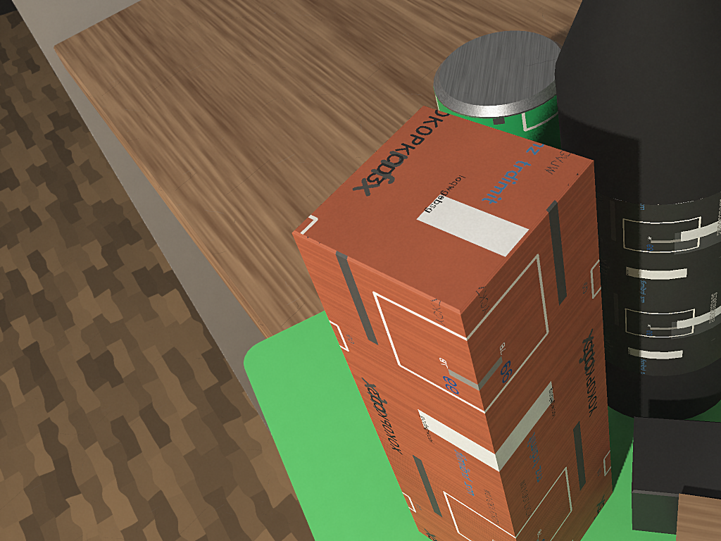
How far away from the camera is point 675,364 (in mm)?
387

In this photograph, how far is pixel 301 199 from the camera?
1.975 ft

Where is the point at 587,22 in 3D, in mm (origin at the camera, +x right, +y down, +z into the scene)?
(78, -85, 296)

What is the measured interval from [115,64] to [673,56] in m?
0.62

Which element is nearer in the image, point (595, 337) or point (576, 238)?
point (576, 238)

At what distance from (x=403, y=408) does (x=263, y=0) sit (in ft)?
1.93

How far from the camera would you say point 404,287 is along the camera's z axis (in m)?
0.24

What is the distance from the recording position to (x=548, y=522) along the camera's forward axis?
0.35 metres

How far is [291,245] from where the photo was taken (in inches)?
22.55

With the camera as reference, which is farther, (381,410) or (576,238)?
(381,410)

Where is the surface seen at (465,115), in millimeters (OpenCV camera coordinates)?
(55, -81, 448)

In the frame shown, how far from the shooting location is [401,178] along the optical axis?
268mm

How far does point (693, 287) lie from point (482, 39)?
7.95 inches

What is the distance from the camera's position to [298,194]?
23.87 inches

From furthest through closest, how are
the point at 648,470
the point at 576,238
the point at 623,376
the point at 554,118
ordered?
the point at 554,118 > the point at 623,376 > the point at 648,470 > the point at 576,238

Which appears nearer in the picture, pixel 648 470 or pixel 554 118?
pixel 648 470

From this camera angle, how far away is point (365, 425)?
46.3 centimetres

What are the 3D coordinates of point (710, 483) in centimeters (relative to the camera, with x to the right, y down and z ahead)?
(14.5, 8.8, 35.8)

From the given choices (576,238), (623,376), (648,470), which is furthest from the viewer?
(623,376)

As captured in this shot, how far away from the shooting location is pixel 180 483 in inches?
61.47

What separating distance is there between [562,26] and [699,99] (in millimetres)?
404

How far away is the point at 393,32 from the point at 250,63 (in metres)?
0.12

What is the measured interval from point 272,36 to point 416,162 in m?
0.52
